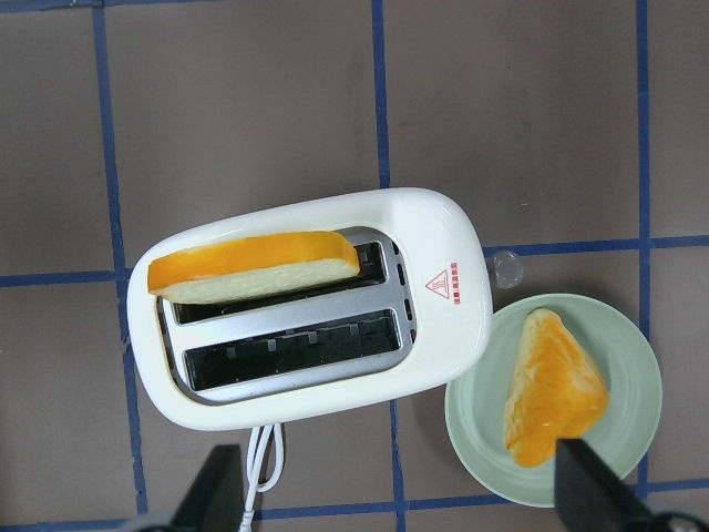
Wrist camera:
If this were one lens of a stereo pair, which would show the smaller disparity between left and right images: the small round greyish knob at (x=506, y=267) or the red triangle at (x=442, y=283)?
the small round greyish knob

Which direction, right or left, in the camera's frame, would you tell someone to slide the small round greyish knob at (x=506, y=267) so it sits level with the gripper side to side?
left

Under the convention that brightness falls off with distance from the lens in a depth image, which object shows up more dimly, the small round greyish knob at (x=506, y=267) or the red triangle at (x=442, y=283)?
the small round greyish knob

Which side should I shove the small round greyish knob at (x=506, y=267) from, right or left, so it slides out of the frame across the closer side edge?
left

